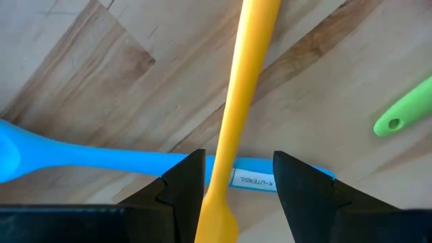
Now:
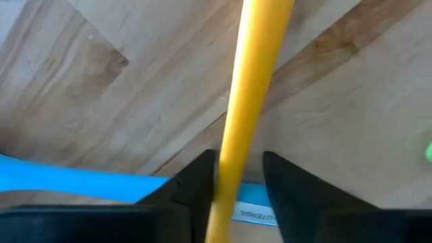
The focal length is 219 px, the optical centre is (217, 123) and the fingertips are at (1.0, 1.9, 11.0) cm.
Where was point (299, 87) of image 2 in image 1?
[282, 80]
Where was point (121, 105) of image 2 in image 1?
[147, 95]
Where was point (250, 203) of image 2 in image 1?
[247, 170]
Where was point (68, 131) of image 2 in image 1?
[101, 116]
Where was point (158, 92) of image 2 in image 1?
[177, 85]
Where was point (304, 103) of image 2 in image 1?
[285, 92]
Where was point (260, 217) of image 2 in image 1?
[256, 182]
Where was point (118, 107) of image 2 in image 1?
[144, 96]
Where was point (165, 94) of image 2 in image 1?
[182, 86]
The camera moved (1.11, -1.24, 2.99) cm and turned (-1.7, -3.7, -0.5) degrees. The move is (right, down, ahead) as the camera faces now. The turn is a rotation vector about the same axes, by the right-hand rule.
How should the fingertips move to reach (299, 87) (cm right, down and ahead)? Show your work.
In image 1: (282, 80)
Lens distortion: small
Without the rotation = (282, 80) rotated by (1.7, 3.7, 0.5) degrees = (299, 73)
Disparity in y = 73 - 87 = -14 px
Pixels from centre = 73 - 123 = -50 px
Depth = (focal length · move down - pixels from centre · move ahead) / disparity = (219 · (-1.24) - (-50) · 2.99) / (-14) = (-271.56 - (-149.5)) / (-14) = -122.06 / (-14) = 8.7 cm
Right of the camera = (x - centre x) · depth / focal length = (299 - 217) · 8.7 / 219 = 3.3 cm
Down from the camera = (y - centre y) · depth / focal length = (87 - 123) · 8.7 / 219 = -1.4 cm
Offset = (right, down, depth) - fingertips = (3.3, -1.4, 8.7) - (1.0, 1.9, 11.0) = (2.3, -3.3, -2.3) cm
Between the fingers? no
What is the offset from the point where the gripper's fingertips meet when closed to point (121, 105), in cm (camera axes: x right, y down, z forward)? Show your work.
In image 1: (147, 95)
Lens distortion: small
Without the rotation = (147, 95) rotated by (1.7, 3.7, 0.5) degrees = (162, 88)
Disparity in x = 162 - 121 = 41 px
Pixels from centre = 162 - 217 = -55 px
Depth = (focal length · move right - pixels from centre · move ahead) / disparity = (219 · 1.11 - (-55) · 2.99) / 41 = (243.09 - (-164.45)) / 41 = 407.54 / 41 = 9.9 cm
Right of the camera = (x - centre x) · depth / focal length = (121 - 217) · 9.9 / 219 = -4.3 cm
Down from the camera = (y - centre y) · depth / focal length = (105 - 123) · 9.9 / 219 = -0.8 cm
Offset = (right, down, depth) - fingertips = (-4.3, -0.8, 9.9) - (1.0, 1.9, 11.0) = (-5.3, -2.7, -1.1) cm
Between the fingers? no
